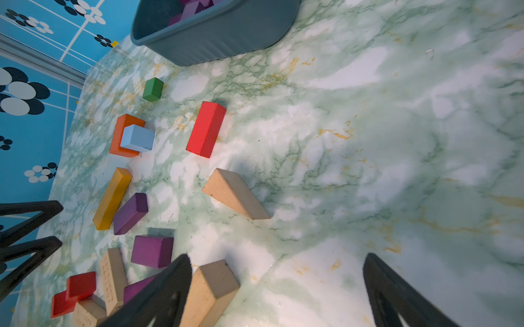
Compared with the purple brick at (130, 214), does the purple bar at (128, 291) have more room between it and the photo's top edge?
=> yes
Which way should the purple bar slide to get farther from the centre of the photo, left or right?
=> left
